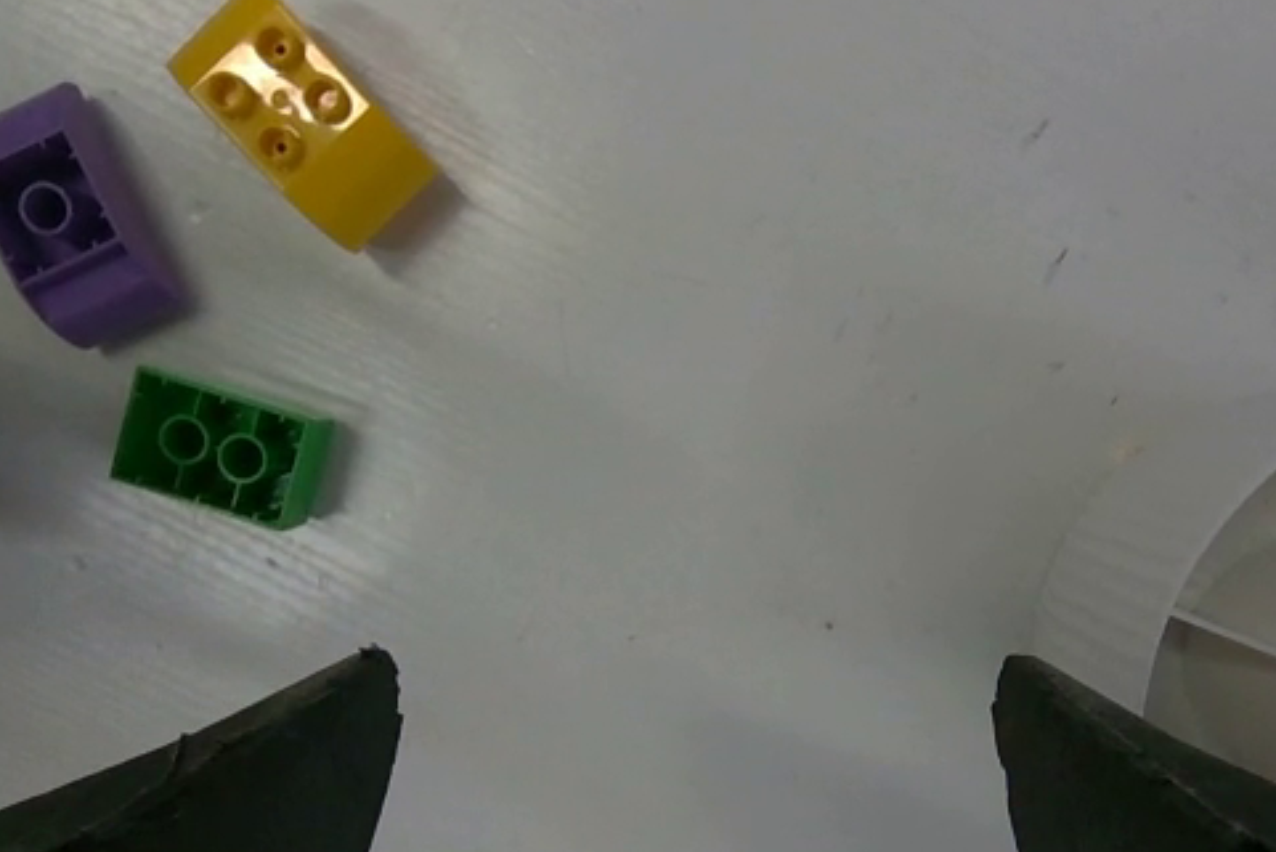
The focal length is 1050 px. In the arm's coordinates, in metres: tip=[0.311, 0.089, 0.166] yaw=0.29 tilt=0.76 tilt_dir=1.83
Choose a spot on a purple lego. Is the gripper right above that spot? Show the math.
Purple lego: pixel (38, 168)
Spot straight below the gripper: (703, 546)
Gap right in the image ≈ -0.171 m
Gap up in the image ≈ 0.101 m
Image right, in the arm's axes = (cos(yaw), sin(yaw)) = (cos(0.29), sin(0.29)) = (0.958, 0.286)
Image up, in the arm's axes = (-sin(yaw), cos(yaw)) = (-0.286, 0.958)
Move = gap right × image right + gap up × image up = -0.171 × (0.958, 0.286) + 0.101 × (-0.286, 0.958) = (-0.193, 0.048) m
Goal = tip + move = (0.311, 0.089) + (-0.193, 0.048) = (0.118, 0.137) m
Distance to move = √((-0.193)² + 0.048²) = 0.199 m
Lined up (within 0.02 m)? 0.199 ≥ 0.02, so no
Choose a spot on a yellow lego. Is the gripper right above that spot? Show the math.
Yellow lego: pixel (250, 67)
Spot straight below the gripper: (703, 546)
Gap right in the image ≈ -0.107 m
Gap up in the image ≈ 0.120 m
Image right, in the arm's axes = (cos(yaw), sin(yaw)) = (cos(0.29), sin(0.29)) = (0.958, 0.286)
Image up, in the arm's axes = (-sin(yaw), cos(yaw)) = (-0.286, 0.958)
Move = gap right × image right + gap up × image up = -0.107 × (0.958, 0.286) + 0.120 × (-0.286, 0.958) = (-0.137, 0.084) m
Goal = tip + move = (0.311, 0.089) + (-0.137, 0.084) = (0.174, 0.173) m
Distance to move = √((-0.137)² + 0.084²) = 0.161 m
Lined up (within 0.02 m)? 0.161 ≥ 0.02, so no
